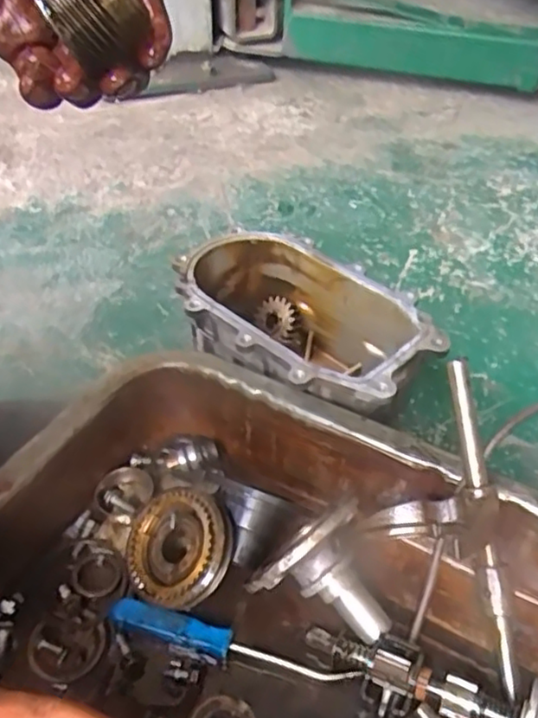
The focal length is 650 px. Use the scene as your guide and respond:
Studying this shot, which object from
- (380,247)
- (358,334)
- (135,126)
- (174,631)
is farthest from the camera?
(135,126)

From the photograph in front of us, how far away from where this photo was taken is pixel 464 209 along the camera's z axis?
0.979 m

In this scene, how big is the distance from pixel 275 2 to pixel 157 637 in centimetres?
117.3

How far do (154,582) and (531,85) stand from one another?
112.8cm

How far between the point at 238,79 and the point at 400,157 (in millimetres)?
429

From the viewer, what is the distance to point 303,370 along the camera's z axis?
556 millimetres

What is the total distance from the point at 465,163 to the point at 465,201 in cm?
13.6

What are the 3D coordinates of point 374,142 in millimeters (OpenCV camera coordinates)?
(187, -382, 1154)

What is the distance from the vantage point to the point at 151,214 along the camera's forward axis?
37.85 inches

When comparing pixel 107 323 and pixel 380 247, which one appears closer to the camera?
pixel 107 323

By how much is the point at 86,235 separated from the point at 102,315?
0.182 metres

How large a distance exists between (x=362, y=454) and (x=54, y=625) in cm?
27.6

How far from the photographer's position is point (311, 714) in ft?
1.554

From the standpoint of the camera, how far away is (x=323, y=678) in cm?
47.7

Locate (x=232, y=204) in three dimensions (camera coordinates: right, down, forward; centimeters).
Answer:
(-5.5, -23.3, 98.8)

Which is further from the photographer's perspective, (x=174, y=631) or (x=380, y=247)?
(x=380, y=247)

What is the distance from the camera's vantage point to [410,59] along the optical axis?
4.128ft

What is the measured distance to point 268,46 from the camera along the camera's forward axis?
1323 millimetres

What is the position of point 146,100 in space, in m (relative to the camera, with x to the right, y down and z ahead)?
(-0.235, -0.495, 1.259)

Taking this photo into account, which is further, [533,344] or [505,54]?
[505,54]

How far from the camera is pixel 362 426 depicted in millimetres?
533

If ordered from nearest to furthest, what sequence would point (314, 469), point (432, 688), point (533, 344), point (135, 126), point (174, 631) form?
point (432, 688) < point (174, 631) < point (314, 469) < point (533, 344) < point (135, 126)

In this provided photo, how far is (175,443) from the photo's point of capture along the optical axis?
0.634 m
